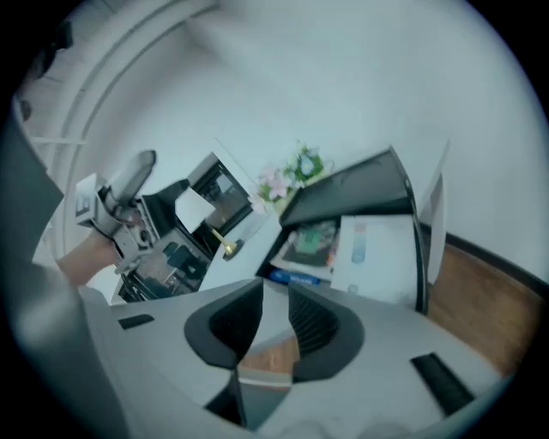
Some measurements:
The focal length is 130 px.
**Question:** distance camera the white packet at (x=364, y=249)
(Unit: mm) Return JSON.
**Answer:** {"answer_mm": 136}

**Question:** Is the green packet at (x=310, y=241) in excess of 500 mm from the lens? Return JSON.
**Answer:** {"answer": false}

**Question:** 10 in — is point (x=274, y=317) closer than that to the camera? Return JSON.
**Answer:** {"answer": true}

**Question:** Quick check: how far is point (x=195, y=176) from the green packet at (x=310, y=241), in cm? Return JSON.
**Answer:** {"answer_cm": 129}

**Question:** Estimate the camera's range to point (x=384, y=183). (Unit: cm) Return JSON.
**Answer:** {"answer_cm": 15}

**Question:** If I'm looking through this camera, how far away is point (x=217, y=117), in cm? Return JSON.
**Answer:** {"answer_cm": 87}

